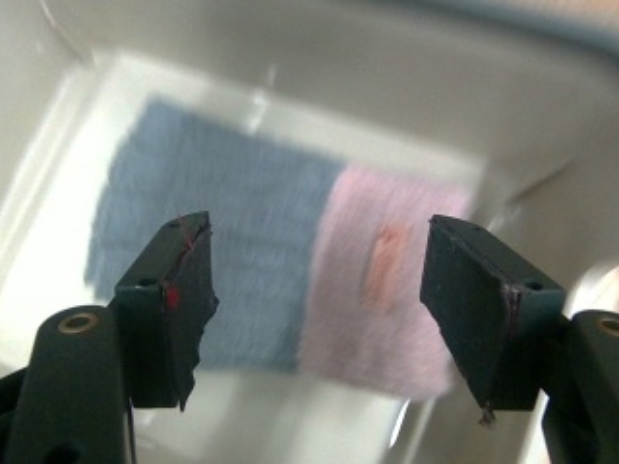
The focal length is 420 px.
The surface at column 467, row 55 is how far from the camera? Measure in centimeters.
Answer: 14.4cm
Compared to the surface at column 585, row 22, how much farther from the lens is the surface at column 215, row 441? Measure in centimeters.
Answer: 6.3cm
Taking 11cm as the threshold, is the glove @ column 275, row 261 beyond it from the camera?
Answer: yes
Determine whether the surface at column 501, row 33 or the surface at column 289, row 310 is closer to the camera.
Answer: the surface at column 501, row 33
Not the pixel distance, the real one: how far is the surface at column 289, row 310 from the glove @ column 275, row 261? Measure in centimeters.
Answer: 2.1cm
